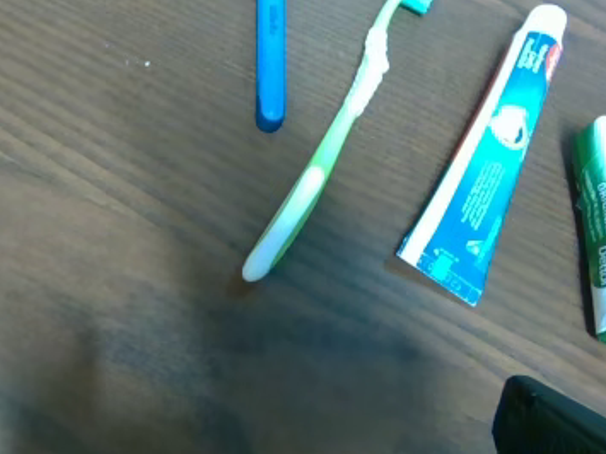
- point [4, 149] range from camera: 183 millimeters
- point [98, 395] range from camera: 161 millimeters
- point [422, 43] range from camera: 260 millimeters
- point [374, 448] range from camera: 179 millimeters
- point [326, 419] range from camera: 178 millimeters
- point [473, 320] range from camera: 207 millimeters
